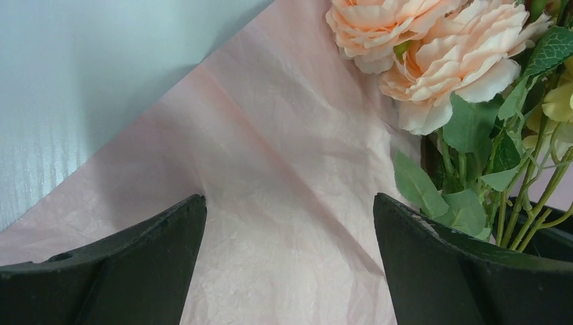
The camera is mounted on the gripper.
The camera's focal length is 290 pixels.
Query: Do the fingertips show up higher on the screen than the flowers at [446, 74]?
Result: No
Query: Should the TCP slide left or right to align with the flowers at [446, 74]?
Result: Right
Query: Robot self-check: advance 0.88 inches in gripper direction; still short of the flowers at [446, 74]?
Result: Yes
